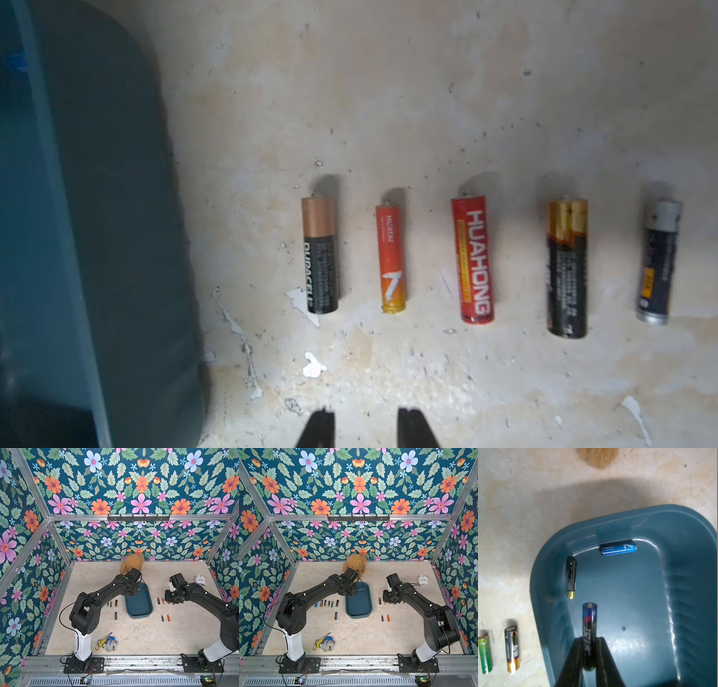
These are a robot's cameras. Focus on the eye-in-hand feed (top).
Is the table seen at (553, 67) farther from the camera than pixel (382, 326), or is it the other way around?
Pixel (382, 326)
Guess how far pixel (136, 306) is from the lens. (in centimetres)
15.4 cm
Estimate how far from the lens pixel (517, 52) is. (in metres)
0.146 m
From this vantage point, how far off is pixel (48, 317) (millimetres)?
210 mm
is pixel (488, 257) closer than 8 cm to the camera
No
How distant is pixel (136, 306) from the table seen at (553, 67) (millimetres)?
190 mm
